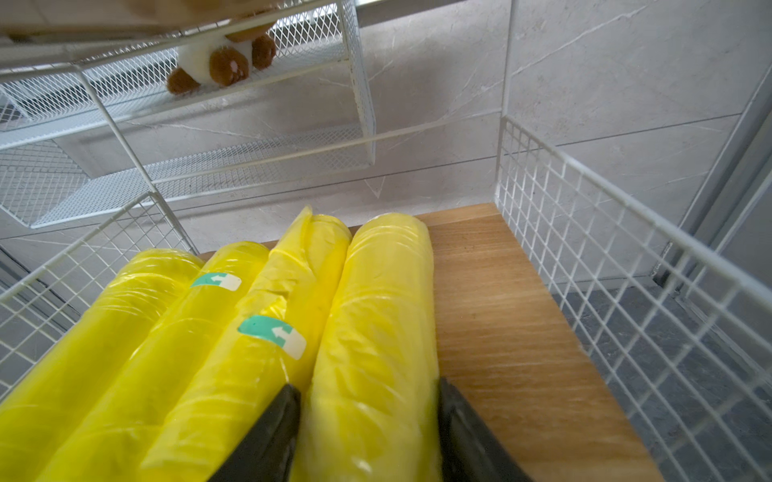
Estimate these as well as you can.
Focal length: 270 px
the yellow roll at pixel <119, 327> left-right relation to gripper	left
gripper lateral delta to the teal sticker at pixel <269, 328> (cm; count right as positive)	-4.3
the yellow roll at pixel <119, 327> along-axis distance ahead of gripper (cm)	4.7
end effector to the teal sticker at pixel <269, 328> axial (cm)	2.1
